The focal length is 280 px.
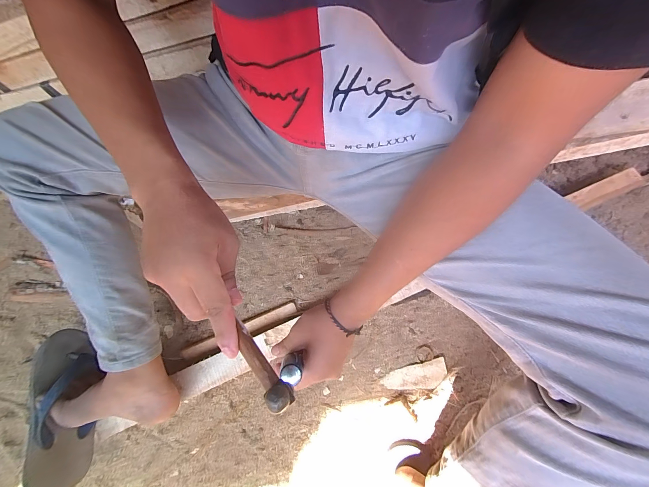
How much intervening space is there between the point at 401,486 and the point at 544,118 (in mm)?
600

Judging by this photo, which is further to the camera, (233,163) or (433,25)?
(233,163)

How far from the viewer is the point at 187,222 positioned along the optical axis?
0.226 m

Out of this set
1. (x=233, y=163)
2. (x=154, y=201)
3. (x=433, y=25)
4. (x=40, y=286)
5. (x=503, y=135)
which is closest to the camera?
(x=433, y=25)

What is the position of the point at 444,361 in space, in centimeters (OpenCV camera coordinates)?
(23.0, 22.4, 53.4)

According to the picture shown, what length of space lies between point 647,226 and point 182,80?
0.938 metres

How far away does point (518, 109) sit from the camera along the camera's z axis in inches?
7.30

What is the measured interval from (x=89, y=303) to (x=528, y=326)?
1.717 ft

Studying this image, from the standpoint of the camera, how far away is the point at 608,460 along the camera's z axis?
8.88 inches

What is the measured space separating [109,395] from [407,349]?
49.5cm

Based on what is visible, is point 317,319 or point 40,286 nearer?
point 317,319

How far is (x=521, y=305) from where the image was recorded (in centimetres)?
24.4

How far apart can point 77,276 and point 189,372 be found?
0.238 m

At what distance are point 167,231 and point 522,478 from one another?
42.1 centimetres

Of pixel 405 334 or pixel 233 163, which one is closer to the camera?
pixel 233 163

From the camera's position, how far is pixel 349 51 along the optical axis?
0.740 feet

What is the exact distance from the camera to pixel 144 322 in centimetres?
43.5

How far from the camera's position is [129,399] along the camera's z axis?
1.366ft

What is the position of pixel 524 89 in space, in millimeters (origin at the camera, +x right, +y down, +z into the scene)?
(127, -97, 178)

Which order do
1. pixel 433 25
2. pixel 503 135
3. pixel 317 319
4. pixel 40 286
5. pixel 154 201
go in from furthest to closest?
pixel 40 286, pixel 317 319, pixel 154 201, pixel 503 135, pixel 433 25

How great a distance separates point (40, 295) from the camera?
58.5cm

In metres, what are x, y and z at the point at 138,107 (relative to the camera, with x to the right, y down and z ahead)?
(-0.164, -0.120, 0.247)

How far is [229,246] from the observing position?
248mm
